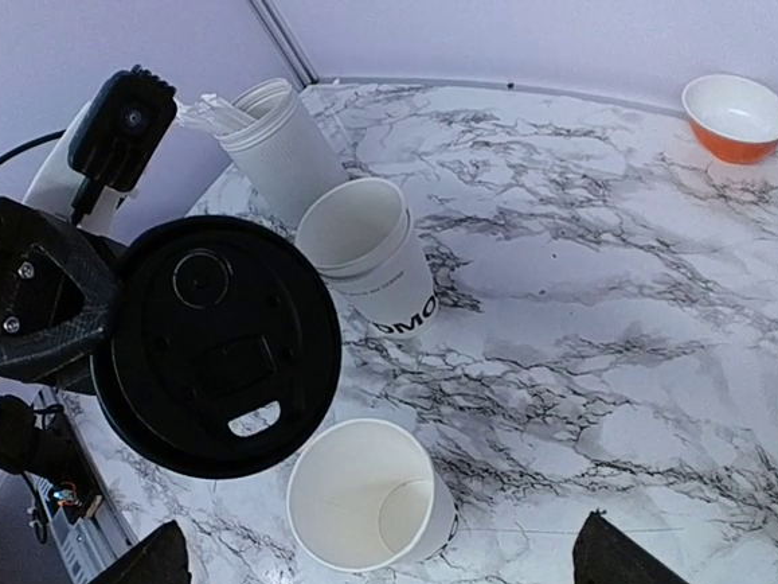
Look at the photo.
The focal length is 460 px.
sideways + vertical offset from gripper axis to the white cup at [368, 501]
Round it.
1 centimetre to the left, 17 centimetres down
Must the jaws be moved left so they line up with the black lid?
yep
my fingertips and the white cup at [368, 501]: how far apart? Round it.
24 centimetres
